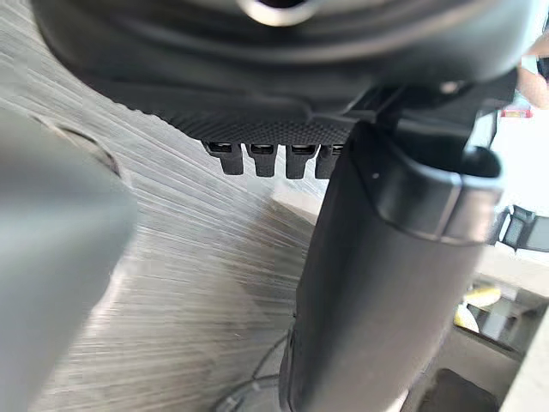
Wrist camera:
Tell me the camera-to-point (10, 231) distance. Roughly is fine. Somewhere near 14 cm.
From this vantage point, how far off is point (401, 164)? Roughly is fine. It's about 5 cm away.
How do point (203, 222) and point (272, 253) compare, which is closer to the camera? Point (203, 222) sits closer.
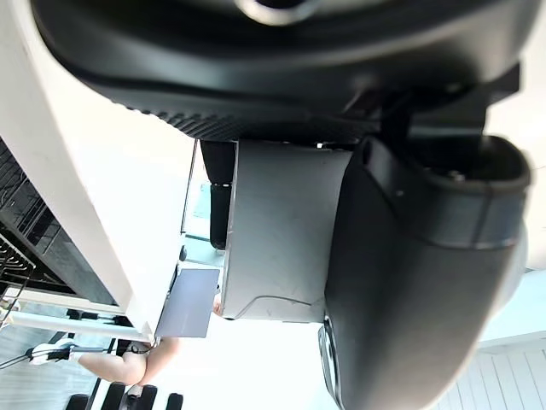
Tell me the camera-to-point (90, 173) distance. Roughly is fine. Somewhere near 21 cm.
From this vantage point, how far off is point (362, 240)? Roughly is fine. It's about 6 cm away.
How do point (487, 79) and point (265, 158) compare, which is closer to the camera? Point (487, 79) sits closer.
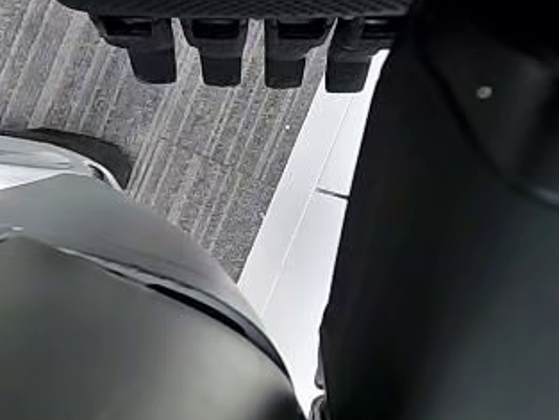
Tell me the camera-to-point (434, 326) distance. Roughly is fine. Somewhere near 5 cm.
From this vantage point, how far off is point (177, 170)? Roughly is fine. It's about 57 cm away.
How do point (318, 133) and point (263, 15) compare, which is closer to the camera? Point (263, 15) sits closer.
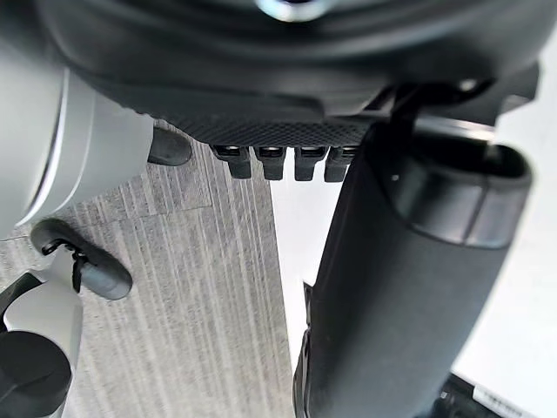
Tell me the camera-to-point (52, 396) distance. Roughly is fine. Somewhere near 21 cm.
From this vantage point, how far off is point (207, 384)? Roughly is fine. It's about 63 cm away.
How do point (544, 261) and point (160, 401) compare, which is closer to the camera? Point (544, 261) sits closer.
